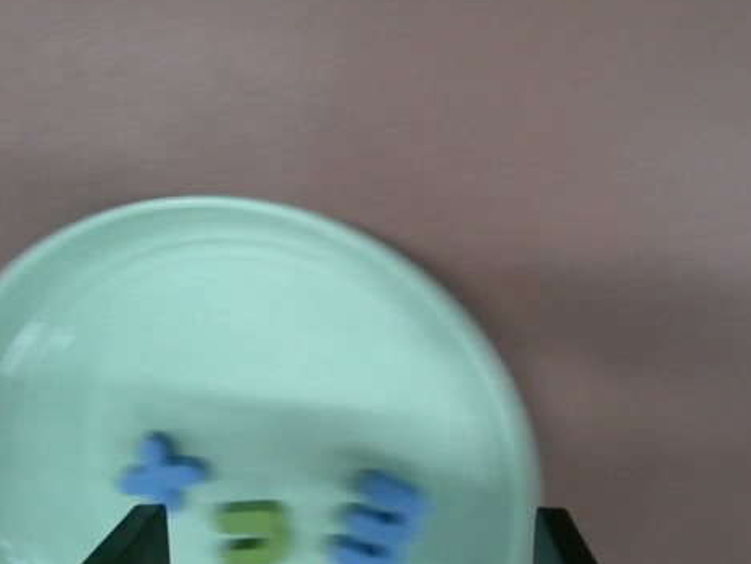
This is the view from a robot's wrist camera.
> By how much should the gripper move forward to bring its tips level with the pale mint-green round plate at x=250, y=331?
55 mm or so.
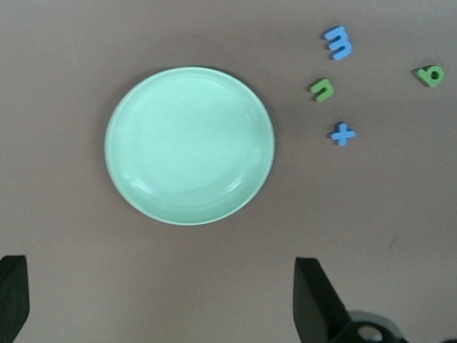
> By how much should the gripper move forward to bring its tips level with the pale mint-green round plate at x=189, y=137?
397 mm or so.
